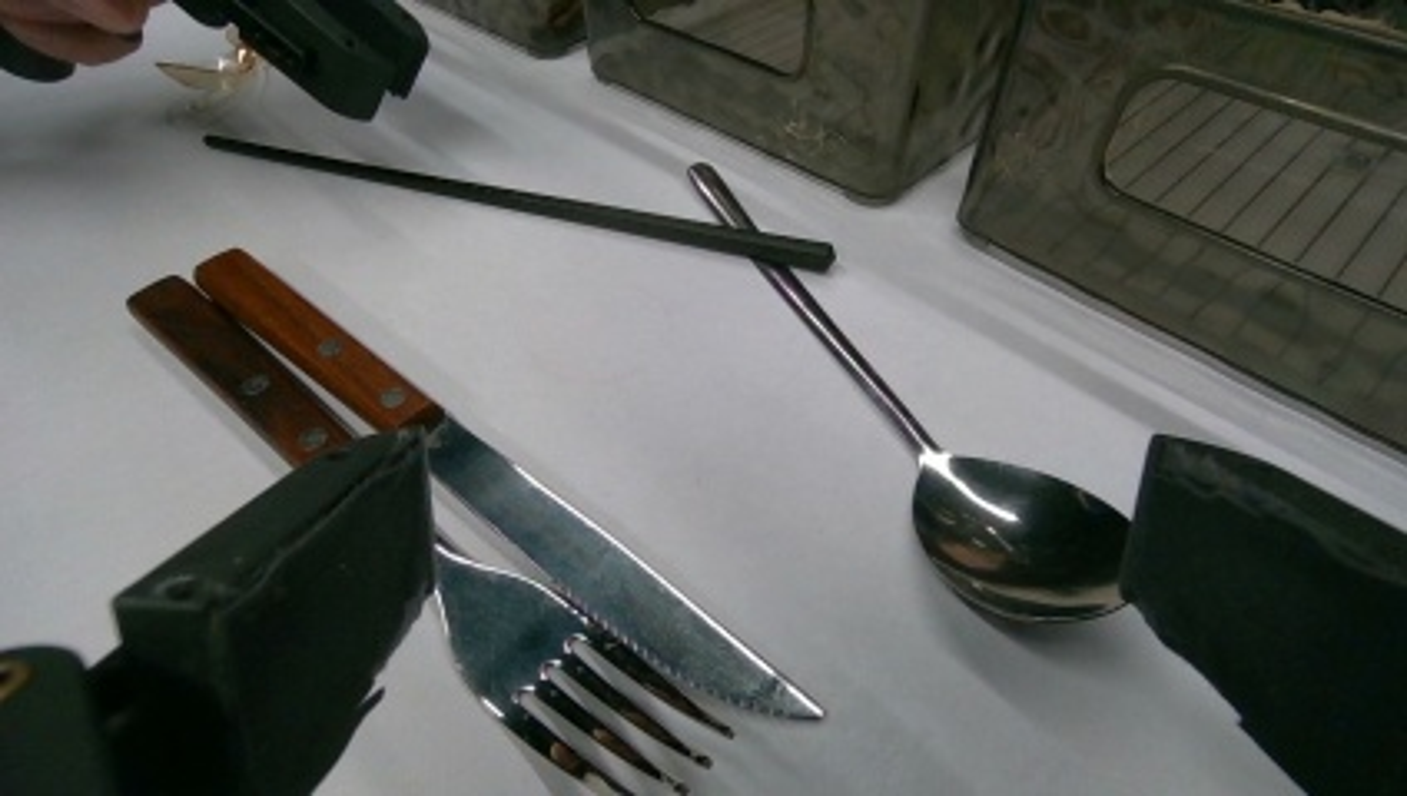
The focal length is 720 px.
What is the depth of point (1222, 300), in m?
0.170
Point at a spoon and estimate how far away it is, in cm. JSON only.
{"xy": [1023, 538], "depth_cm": 13.9}
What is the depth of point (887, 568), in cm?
14.7
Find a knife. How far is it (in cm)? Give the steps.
Pixel: (608, 582)
Edges: (486, 520), (526, 471)
Size in pixels = sqrt((526 - 486)^2 + (520 - 471)^2) = 63 px
True size: about 1.4 cm
Distance = focal length * true size / size in pixels = 720 * 1.4 / 63 = 16.0 cm
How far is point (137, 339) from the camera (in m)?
0.201
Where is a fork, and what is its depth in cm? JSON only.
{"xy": [519, 638], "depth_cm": 13.8}
